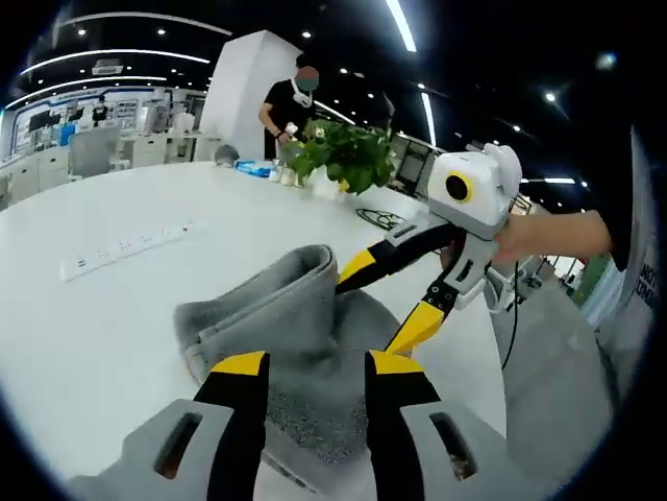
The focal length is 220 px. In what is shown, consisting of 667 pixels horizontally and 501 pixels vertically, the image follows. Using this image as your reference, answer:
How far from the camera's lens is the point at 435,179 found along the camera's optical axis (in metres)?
0.172

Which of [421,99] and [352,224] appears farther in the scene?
[421,99]

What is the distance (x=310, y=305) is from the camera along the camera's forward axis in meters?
0.178

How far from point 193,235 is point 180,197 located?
7.98 inches

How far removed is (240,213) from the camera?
1.525 feet

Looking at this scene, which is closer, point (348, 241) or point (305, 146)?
point (348, 241)

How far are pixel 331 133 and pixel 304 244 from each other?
42.0 centimetres

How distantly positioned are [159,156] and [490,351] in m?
2.872

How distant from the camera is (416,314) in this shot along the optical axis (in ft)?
0.488

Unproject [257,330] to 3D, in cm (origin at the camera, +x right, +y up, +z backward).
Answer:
(-5.5, -6.1, -16.1)

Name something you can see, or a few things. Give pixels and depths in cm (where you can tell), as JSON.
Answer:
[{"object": "grey towel", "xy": [276, 318]}, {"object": "standing person", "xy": [292, 99], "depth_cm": 128.7}, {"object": "potted plant", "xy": [344, 151], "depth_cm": 62.7}, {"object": "white table", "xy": [94, 324]}, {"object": "white power strip", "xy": [125, 245]}]

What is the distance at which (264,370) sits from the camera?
0.305ft

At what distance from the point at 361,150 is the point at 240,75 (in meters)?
2.979

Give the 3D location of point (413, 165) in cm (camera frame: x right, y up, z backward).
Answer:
(225.6, 229.9, -513.2)

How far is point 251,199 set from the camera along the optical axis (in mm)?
555

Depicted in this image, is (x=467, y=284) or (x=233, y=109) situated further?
(x=233, y=109)

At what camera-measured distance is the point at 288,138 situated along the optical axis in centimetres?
121.5

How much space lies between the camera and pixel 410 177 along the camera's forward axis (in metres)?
5.225
